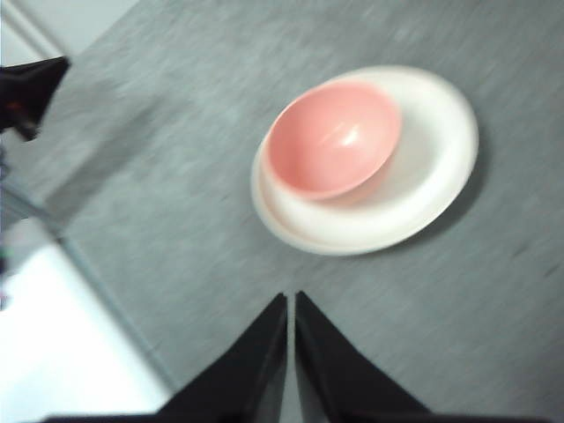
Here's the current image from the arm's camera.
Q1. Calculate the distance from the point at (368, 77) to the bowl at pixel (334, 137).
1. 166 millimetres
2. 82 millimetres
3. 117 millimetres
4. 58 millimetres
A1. 2.

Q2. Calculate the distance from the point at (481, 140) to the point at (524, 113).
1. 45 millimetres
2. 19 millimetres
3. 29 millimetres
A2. 1.

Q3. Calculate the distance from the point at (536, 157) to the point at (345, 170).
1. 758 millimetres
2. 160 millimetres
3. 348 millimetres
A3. 2.

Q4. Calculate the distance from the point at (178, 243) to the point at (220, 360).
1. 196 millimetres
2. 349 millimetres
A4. 2.

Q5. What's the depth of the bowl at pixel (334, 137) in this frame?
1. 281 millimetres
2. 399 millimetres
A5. 2.

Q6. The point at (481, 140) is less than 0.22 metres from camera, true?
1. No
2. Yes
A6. 1.

